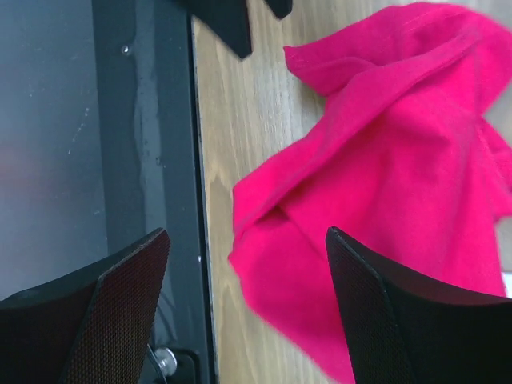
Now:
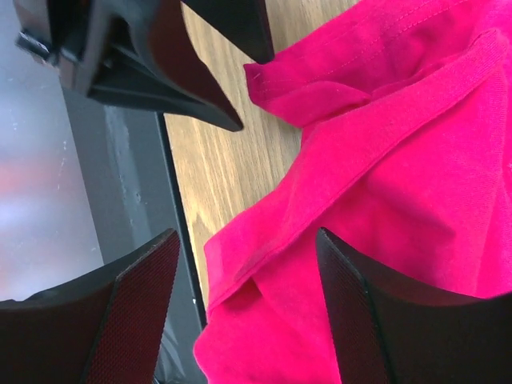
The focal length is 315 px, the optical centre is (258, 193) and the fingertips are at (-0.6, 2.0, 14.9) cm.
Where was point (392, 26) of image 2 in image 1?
[399, 29]
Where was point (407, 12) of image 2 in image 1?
[411, 19]
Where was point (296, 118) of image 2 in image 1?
[323, 86]
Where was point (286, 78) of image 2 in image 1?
[316, 58]
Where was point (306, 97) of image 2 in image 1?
[333, 69]
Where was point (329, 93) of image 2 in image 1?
[351, 67]
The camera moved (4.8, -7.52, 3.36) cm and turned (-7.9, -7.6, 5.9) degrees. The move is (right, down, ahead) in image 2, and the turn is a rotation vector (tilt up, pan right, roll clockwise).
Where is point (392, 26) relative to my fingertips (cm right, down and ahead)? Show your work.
Match in image 1: (399, 29)
Lens distortion: small
Corrected for the turn = (399, 29) rotated by (7.9, 7.6, -5.9) degrees = (446, -65)
Disparity in y = -65 - 26 = -91 px
Pixels from centre = -65 - 193 = -258 px
Depth = (focal length * move down - pixels from centre * move ahead) / disparity = (315 * (-7.52) - (-258) * 3.36) / (-91) = (-2368.8 - (-866.88)) / (-91) = -1501.92 / (-91) = 16.5 cm
Right of the camera ~ 7.1 cm
Down from the camera ~ -8.9 cm
Offset = (right, down, depth) - fingertips = (7.1, -8.9, 16.5) - (-0.6, 2.0, 14.9) = (7.7, -10.9, 1.6) cm
Between the fingers? no
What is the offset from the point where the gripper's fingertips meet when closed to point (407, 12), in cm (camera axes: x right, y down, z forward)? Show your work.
Match in image 1: (411, 19)
Lens distortion: small
Corrected for the turn = (411, 19) rotated by (7.9, 7.6, -5.9) degrees = (461, -81)
Disparity in y = -81 - 12 = -93 px
Pixels from centre = -81 - 193 = -274 px
Depth = (focal length * move down - pixels from centre * move ahead) / disparity = (315 * (-7.52) - (-274) * 3.36) / (-93) = (-2368.8 - (-920.64)) / (-93) = -1448.16 / (-93) = 15.6 cm
Right of the camera ~ 7.5 cm
Down from the camera ~ -9.1 cm
Offset = (right, down, depth) - fingertips = (7.5, -9.1, 15.6) - (-0.6, 2.0, 14.9) = (8.1, -11.1, 0.7) cm
Between the fingers? no
